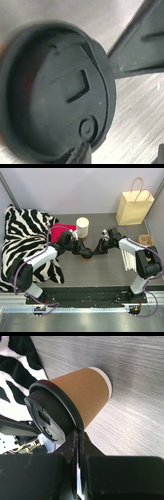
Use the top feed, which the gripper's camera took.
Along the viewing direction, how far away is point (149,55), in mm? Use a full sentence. From where the picture was taken, point (149,55) is about 191 mm away.
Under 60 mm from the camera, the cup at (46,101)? No
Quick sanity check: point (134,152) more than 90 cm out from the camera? No
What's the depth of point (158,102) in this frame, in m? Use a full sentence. The camera sees point (158,102) at a depth of 0.391 m.
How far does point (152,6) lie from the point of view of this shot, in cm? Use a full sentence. Point (152,6) is at a depth of 17.5 cm.
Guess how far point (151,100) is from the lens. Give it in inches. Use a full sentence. Point (151,100) sits 15.0 in from the camera.
